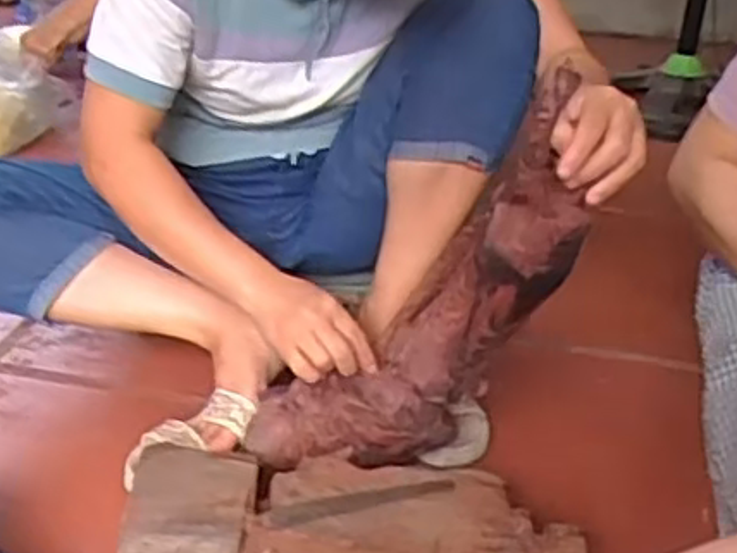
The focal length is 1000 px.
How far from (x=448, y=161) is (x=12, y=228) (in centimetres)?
43.9

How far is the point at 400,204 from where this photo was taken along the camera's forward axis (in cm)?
106.1

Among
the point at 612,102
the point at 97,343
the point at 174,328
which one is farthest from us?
the point at 97,343

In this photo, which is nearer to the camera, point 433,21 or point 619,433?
point 433,21

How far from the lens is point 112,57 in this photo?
936 millimetres

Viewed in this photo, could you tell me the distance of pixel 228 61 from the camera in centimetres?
99.4

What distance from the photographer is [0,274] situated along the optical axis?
3.157ft

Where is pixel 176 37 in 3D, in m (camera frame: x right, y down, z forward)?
(-0.183, -0.228, 0.946)

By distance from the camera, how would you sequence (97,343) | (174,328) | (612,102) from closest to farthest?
(612,102)
(174,328)
(97,343)

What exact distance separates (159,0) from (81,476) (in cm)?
46.9

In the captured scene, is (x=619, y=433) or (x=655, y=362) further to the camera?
(x=655, y=362)

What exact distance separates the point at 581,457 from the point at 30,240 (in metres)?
0.620

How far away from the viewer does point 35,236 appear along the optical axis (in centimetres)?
98.2

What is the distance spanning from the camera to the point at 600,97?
0.783 m

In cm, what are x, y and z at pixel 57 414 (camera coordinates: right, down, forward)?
(-33.8, 15.0, 107.3)

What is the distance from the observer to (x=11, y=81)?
1.655 metres

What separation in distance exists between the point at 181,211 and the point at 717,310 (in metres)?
0.550

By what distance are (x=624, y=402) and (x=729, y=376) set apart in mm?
221

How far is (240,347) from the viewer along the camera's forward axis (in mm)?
1009

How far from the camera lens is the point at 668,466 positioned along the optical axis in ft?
3.634

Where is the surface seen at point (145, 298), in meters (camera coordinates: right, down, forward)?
(-0.232, 0.023, 1.033)

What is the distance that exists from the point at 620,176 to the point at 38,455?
63.1 cm
